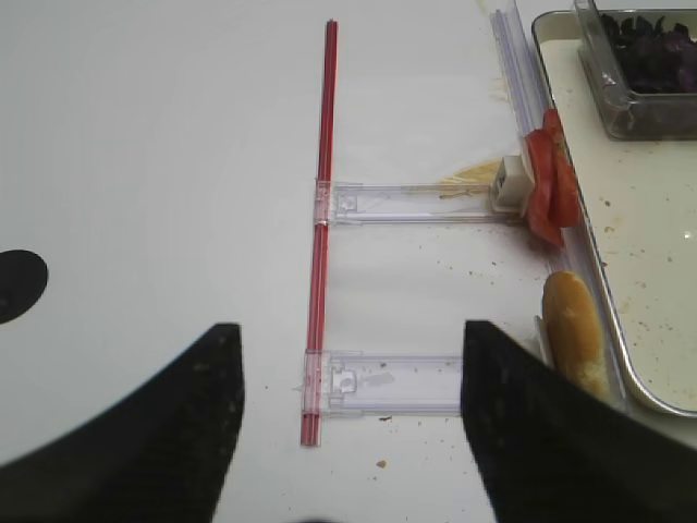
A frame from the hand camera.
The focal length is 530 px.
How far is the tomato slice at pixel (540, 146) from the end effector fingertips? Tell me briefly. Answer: The tomato slice at pixel (540, 146) is located 29.6cm from the end effector's fingertips.
